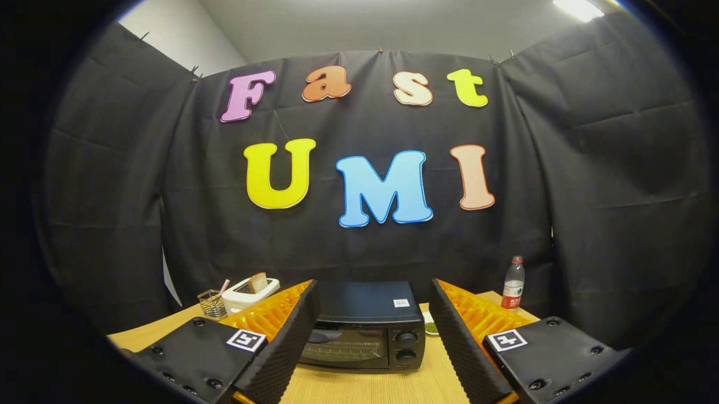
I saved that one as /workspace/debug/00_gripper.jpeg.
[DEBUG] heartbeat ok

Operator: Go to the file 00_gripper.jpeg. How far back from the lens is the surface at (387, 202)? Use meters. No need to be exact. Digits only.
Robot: 0.79
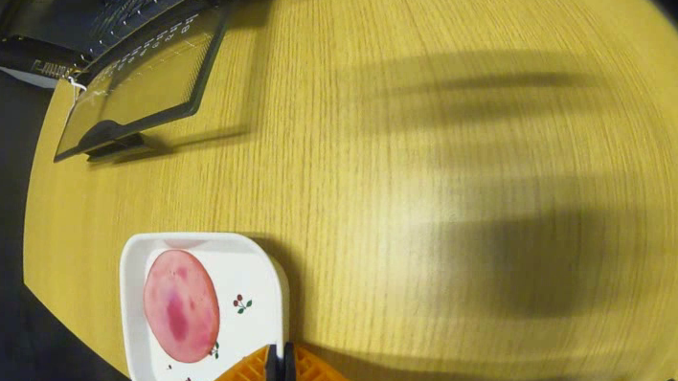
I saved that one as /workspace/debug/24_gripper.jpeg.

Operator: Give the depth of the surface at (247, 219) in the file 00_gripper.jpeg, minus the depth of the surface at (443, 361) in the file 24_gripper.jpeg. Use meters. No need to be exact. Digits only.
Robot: 0.69
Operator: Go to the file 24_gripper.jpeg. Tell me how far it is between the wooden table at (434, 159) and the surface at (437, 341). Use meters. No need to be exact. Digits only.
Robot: 0.09
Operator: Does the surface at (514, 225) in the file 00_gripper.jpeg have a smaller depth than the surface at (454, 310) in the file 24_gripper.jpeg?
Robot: No
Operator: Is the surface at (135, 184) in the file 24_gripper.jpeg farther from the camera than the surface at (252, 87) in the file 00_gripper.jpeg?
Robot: No
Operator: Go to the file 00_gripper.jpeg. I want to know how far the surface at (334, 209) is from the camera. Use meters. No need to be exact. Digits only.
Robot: 0.80
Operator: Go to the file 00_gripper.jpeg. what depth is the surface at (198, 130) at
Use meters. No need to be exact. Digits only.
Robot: 0.82
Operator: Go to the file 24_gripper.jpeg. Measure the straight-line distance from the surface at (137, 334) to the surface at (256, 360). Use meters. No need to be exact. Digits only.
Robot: 0.13
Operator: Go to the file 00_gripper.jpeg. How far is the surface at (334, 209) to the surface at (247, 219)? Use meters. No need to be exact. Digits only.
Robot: 0.36
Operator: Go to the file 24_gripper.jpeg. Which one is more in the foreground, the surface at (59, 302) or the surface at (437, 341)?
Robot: surface at (437, 341)
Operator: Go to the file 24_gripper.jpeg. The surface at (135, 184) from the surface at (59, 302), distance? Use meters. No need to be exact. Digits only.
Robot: 0.30
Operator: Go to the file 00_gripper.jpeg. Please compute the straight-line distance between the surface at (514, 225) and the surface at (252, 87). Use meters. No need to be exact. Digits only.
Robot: 1.38
